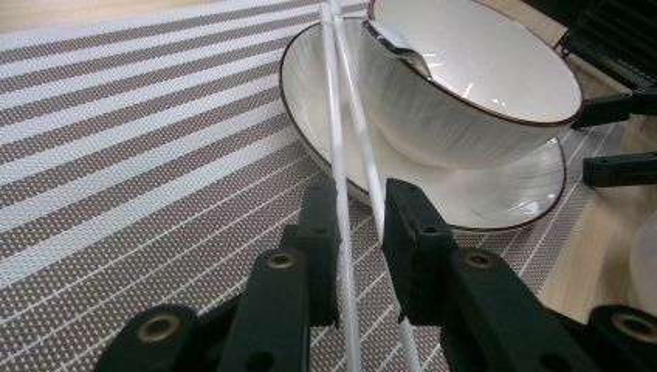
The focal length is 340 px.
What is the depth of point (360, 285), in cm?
15.5
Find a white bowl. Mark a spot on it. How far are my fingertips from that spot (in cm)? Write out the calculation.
Where the fingertips would meet: pixel (357, 208), depth ≈ 11.4 cm
White bowl: pixel (467, 118), depth ≈ 13.6 cm
Ahead = object depth − fingertip depth = 13.6 − 11.4 = 2.2 cm
Right of the fingertips ≈ 4.7 cm
Down from the fingertips ≈ -3.5 cm
Distance = √(ahead² + right² + down²) = √(2.2² + 4.7² + (-3.5)²) = 6.3 cm
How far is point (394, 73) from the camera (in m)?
0.14
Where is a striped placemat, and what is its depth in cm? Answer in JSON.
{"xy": [158, 169], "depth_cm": 16.4}
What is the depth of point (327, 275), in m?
0.08
